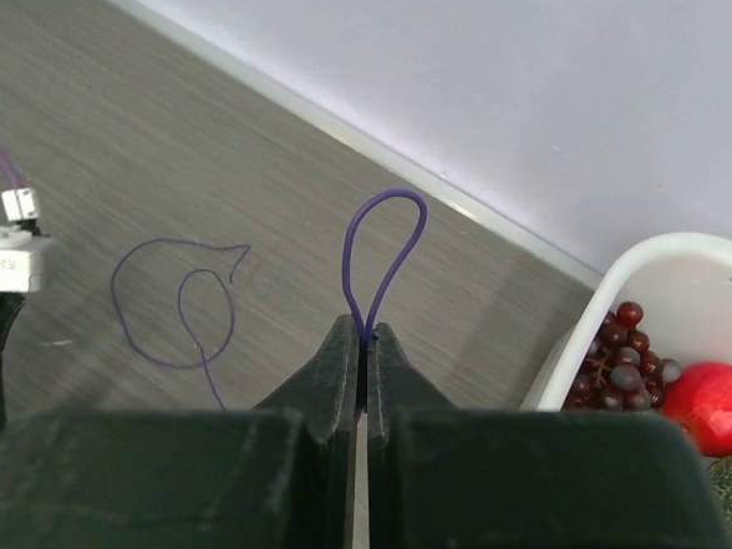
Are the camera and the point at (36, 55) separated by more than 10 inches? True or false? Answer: true
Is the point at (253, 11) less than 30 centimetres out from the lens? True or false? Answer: false
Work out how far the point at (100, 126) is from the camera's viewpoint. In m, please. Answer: roughly 0.51 metres
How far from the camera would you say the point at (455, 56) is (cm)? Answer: roughly 42 centimetres
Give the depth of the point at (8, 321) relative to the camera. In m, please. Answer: roughly 0.32 metres
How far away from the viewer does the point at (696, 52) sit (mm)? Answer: roughly 317 millimetres
